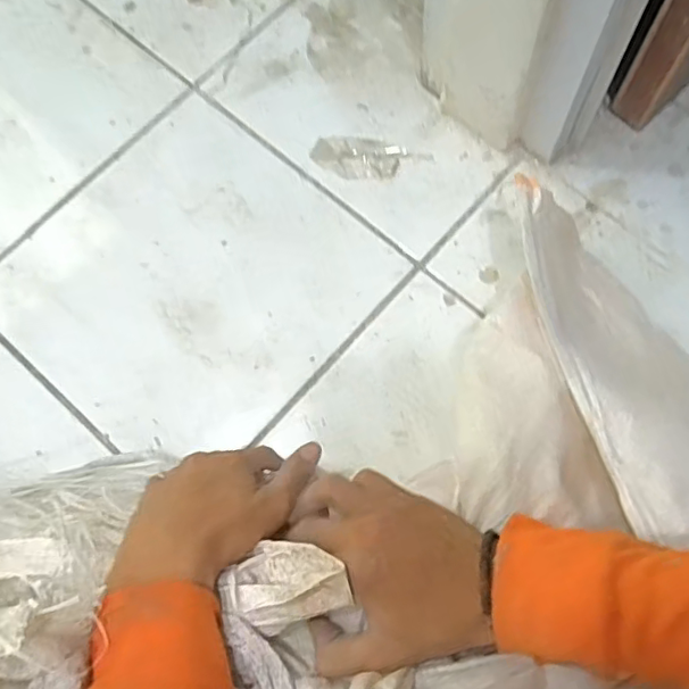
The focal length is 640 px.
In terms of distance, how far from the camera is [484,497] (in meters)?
0.41

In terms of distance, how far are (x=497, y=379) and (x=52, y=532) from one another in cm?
29.4

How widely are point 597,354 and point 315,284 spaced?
0.26 m

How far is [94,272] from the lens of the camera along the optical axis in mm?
614

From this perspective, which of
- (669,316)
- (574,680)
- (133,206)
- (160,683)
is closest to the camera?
(160,683)

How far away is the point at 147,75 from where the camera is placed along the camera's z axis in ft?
2.22

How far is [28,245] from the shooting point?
62.6 cm

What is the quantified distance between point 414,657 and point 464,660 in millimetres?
37

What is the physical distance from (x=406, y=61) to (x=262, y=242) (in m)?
0.25

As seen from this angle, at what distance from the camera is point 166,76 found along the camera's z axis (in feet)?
2.20

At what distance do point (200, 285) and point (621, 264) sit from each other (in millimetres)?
391

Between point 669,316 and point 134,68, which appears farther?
point 134,68

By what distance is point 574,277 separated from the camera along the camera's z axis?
51.6 centimetres

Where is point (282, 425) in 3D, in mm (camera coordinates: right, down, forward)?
(-52, 70, 553)

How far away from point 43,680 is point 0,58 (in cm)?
62.8

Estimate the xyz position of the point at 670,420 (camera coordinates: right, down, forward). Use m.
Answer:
(0.221, 0.051, 0.421)

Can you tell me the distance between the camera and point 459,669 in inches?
14.30

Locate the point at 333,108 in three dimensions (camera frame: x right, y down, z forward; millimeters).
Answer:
(-10, -237, 646)

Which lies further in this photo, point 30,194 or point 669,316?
point 30,194

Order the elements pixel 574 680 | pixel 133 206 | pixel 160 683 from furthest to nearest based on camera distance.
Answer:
pixel 133 206 > pixel 574 680 > pixel 160 683

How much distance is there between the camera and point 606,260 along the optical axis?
1.917 feet

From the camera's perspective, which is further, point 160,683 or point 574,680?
point 574,680

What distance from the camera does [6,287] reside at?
615 millimetres
